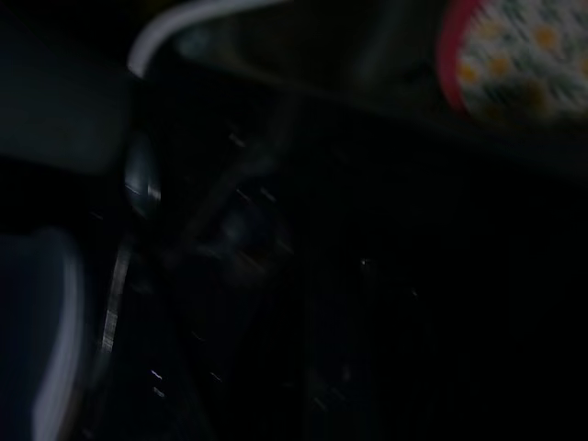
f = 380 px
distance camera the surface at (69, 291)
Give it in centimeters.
27.8
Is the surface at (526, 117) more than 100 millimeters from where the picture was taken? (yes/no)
Yes.
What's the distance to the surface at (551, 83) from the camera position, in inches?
11.8
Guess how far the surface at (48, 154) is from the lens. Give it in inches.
11.6
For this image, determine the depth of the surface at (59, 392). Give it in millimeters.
260
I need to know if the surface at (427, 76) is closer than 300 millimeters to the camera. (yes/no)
No.
